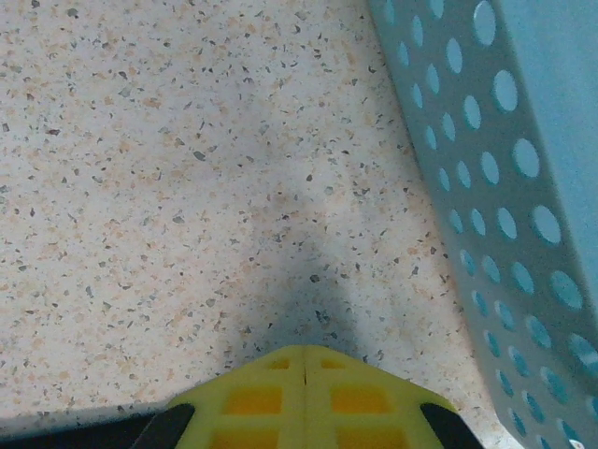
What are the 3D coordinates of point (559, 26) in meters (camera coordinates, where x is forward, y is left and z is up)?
(0.144, -0.103, 0.080)

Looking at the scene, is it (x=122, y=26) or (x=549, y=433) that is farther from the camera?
(x=122, y=26)

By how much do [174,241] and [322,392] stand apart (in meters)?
0.096

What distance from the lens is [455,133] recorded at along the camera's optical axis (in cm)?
10.4

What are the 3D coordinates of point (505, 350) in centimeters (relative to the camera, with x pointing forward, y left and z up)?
(11.7, -6.6, -3.9)

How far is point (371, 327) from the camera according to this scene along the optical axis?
14.7 centimetres

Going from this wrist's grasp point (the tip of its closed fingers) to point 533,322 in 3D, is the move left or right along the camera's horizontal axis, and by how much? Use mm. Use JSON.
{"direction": "right", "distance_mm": 59}

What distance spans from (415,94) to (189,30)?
3.56 inches

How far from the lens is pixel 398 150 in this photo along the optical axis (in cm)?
14.6

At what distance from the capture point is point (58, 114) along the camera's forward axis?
141 mm

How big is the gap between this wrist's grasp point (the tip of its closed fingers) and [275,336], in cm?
5.4

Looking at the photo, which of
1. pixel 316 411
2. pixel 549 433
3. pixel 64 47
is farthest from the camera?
pixel 64 47

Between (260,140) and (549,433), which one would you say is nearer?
(549,433)

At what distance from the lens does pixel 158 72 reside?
14.2cm

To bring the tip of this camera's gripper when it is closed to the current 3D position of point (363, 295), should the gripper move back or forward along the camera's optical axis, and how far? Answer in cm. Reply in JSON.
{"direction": "forward", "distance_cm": 5.4}

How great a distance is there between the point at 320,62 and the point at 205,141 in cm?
5.6

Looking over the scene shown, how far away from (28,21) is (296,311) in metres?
0.153

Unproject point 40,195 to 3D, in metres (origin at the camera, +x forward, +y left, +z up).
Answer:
(0.141, 0.101, 0.013)

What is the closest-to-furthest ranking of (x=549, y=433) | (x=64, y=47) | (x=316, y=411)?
(x=316, y=411)
(x=549, y=433)
(x=64, y=47)

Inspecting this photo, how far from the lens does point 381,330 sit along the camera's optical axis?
0.147 meters

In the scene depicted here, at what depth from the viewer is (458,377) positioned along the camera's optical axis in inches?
5.86

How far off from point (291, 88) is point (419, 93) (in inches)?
1.99

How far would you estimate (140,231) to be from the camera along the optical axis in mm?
143

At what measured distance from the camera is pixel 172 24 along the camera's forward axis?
0.465 feet

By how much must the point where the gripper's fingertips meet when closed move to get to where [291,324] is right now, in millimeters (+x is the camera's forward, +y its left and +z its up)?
(53, 5, -4)

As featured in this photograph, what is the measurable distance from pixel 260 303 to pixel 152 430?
0.089 metres

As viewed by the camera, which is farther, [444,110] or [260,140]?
[260,140]
